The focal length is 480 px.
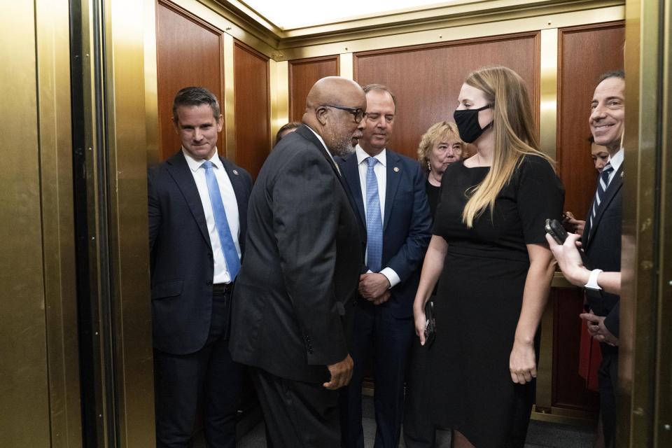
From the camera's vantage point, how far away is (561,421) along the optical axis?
281cm

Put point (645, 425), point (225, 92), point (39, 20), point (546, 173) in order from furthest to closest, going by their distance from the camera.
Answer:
1. point (225, 92)
2. point (546, 173)
3. point (39, 20)
4. point (645, 425)

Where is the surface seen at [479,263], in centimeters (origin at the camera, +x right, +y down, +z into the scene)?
(49, 13, 164)

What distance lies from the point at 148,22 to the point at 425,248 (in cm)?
162

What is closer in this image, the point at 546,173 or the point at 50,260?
the point at 50,260

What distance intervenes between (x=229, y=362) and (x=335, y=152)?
108 cm

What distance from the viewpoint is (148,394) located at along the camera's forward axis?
3.92ft

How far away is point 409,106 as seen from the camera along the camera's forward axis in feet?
9.96

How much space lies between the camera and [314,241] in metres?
1.40

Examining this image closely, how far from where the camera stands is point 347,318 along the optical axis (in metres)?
1.65

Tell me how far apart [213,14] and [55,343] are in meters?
2.05

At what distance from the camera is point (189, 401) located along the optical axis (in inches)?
78.2

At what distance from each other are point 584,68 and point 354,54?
1.34 metres

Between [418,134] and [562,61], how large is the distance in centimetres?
89

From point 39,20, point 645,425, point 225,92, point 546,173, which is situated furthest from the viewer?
point 225,92

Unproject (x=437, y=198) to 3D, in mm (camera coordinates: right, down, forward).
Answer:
(548, -138, 2611)

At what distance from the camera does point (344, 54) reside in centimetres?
310

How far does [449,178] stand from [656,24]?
1.06 metres

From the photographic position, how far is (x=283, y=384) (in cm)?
154

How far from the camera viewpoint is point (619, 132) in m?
1.71

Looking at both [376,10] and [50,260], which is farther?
[376,10]

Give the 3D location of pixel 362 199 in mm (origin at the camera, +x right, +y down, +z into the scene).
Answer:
(128, -121, 2352)

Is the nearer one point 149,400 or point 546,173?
point 149,400
